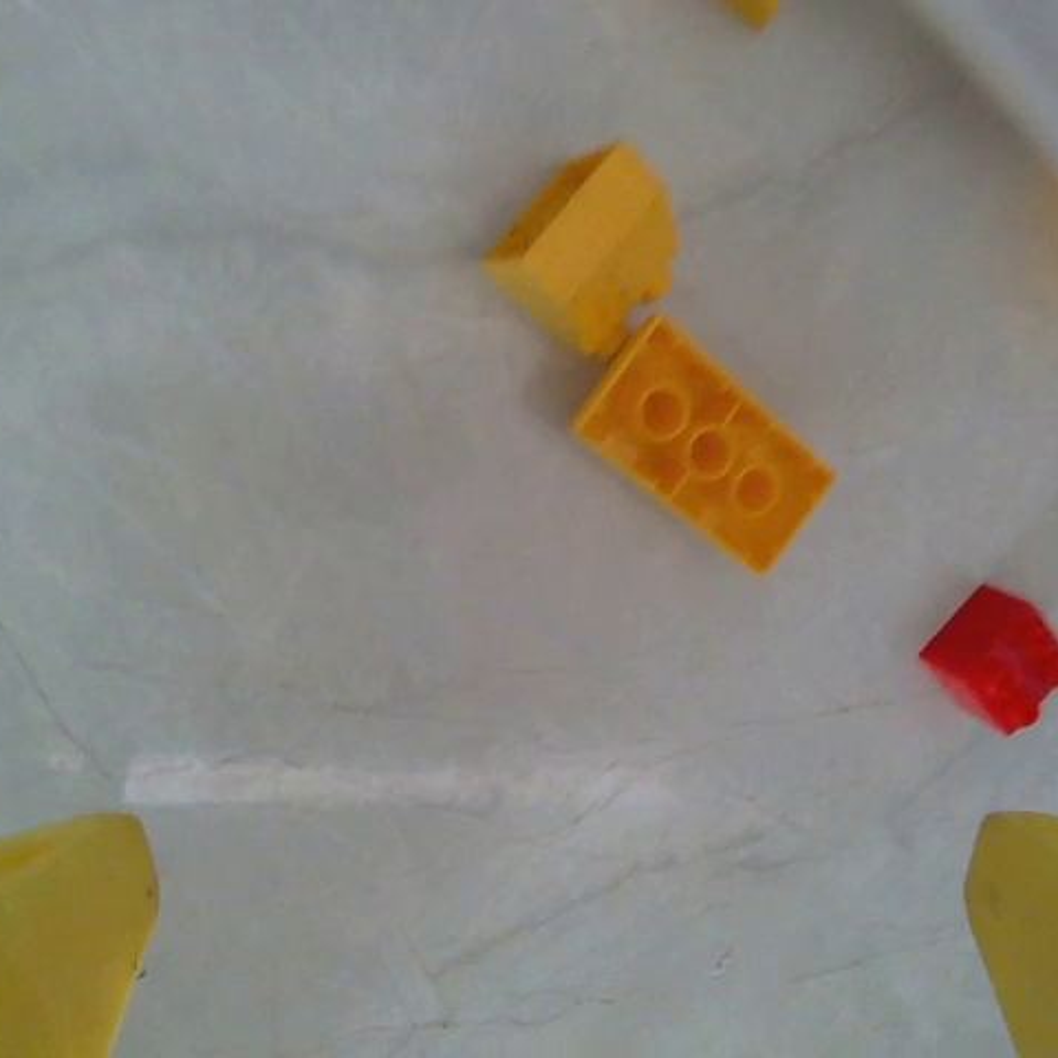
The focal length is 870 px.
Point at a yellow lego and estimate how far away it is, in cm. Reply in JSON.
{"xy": [666, 413], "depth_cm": 19.7}
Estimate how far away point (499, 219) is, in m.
0.192
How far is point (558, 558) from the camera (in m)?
0.218
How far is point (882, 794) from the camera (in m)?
0.277
